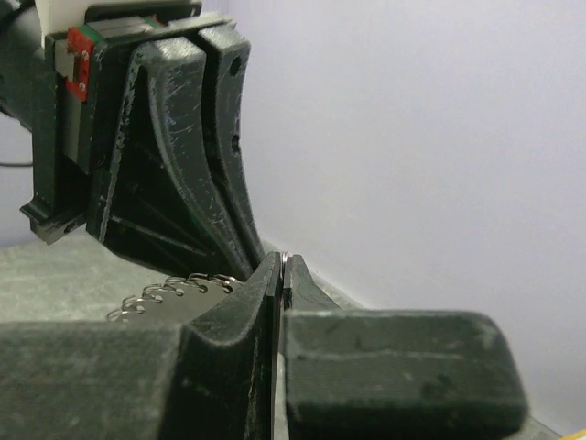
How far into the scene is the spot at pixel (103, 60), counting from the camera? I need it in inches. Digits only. 3.8
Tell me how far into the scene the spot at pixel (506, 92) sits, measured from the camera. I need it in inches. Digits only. 20.0
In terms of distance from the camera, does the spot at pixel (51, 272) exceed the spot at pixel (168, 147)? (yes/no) yes
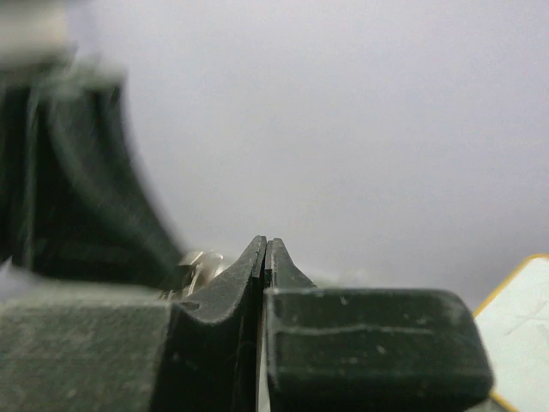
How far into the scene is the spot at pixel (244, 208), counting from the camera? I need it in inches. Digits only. 30.8
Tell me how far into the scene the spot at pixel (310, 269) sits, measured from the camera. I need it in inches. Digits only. 29.5
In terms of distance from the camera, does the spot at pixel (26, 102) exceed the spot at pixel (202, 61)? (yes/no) no
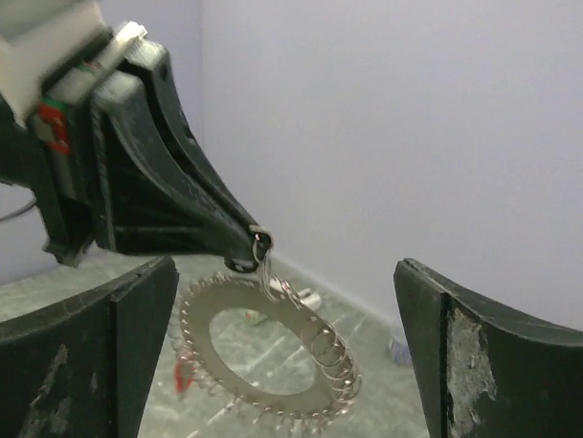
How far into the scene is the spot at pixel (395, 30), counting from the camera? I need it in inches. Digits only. 23.7
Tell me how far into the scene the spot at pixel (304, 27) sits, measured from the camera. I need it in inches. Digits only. 27.9
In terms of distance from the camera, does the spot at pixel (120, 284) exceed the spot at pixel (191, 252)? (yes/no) no
